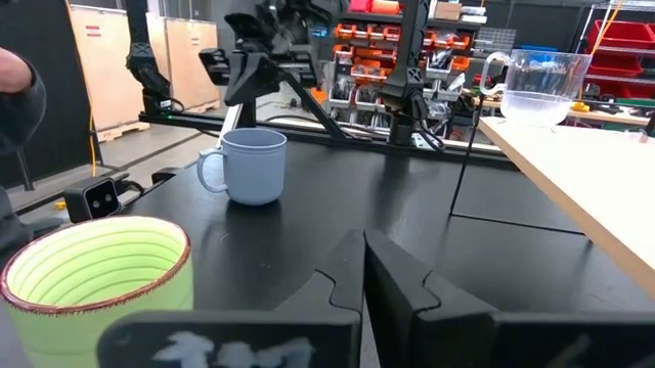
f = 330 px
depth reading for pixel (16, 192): 231.2 centimetres
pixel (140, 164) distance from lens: 286.3 centimetres
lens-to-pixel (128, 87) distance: 315.0 centimetres
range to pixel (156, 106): 83.3 centimetres
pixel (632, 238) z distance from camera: 16.7 centimetres
